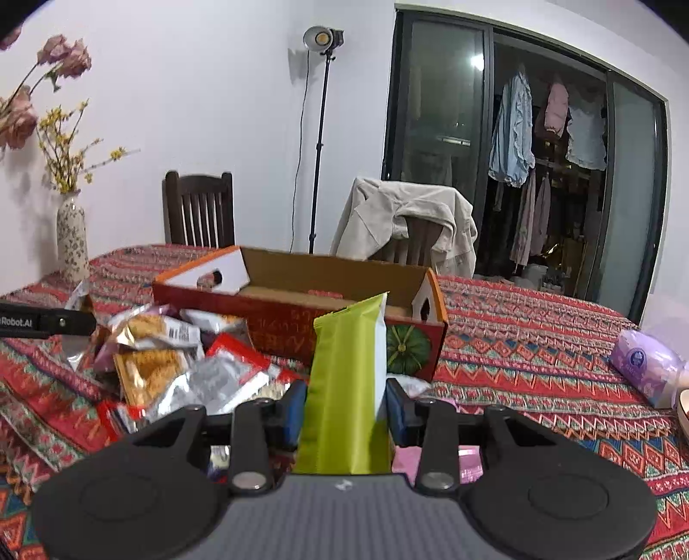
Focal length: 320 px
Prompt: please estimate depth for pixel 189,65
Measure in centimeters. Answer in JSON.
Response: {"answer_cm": 77.7}

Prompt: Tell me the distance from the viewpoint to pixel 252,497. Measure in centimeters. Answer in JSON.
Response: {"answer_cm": 5.1}

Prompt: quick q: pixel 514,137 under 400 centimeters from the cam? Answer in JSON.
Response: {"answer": true}

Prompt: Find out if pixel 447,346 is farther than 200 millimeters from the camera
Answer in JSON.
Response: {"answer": true}

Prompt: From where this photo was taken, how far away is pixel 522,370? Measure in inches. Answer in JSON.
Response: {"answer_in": 13.7}

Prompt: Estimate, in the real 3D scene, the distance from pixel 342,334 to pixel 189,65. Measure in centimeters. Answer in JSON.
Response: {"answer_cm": 120.5}

